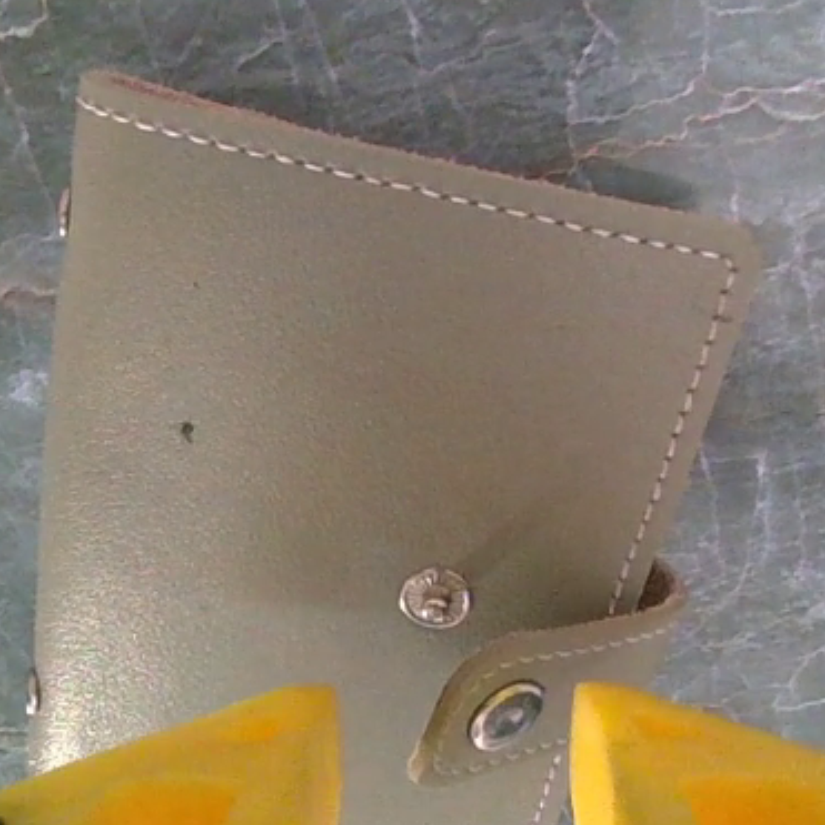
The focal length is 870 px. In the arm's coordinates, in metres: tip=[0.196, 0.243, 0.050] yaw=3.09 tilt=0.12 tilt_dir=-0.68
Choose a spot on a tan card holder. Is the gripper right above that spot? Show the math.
Tan card holder: at (381, 403)
Spot straight below the gripper: (462, 665)
Offset right in the image ~ -0.010 m
Offset up in the image ~ 0.028 m
Image right, in the arm's axes = (cos(yaw), sin(yaw)) = (cos(3.09), sin(3.09)) = (-0.999, 0.052)
Image up, in the arm's axes = (-sin(yaw), cos(yaw)) = (-0.052, -0.999)
Move = offset right * image right + offset up * image up = -0.010 * (-0.999, 0.052) + 0.028 * (-0.052, -0.999) = (0.009, -0.028) m
New position = tip + move = (0.196, 0.243) + (0.009, -0.028) = (0.205, 0.215) m
Distance to move = sqrt(0.009**2 + (-0.028)**2) = 0.029 m
Lined up (within 0.02 m)? 0.029 >= 0.02, so no
